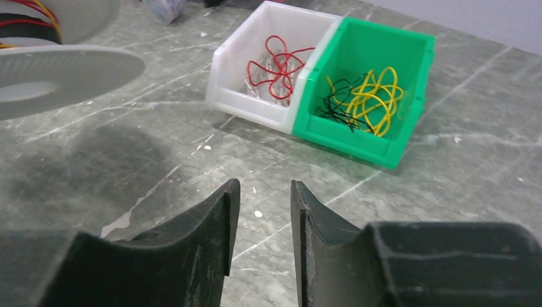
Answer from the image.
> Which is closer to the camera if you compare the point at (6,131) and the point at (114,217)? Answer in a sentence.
The point at (6,131) and the point at (114,217) differ in depth, and the closer of them is the point at (114,217).
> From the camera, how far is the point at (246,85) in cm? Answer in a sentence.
The estimated depth of the point at (246,85) from the camera is 38.9 cm.
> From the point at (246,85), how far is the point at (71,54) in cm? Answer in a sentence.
The straight-line distance between the point at (246,85) and the point at (71,54) is 22.7 cm.
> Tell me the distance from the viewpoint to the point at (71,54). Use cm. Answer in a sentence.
In camera coordinates, the point at (71,54) has a depth of 18.5 cm.
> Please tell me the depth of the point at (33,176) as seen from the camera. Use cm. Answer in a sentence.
In this image, the depth of the point at (33,176) is roughly 33.3 cm.
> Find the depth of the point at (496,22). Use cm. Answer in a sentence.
Seen from the camera, the point at (496,22) lies at a depth of 45.5 cm.
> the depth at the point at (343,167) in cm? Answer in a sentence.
From where the picture was taken, the point at (343,167) is about 33.0 cm away.
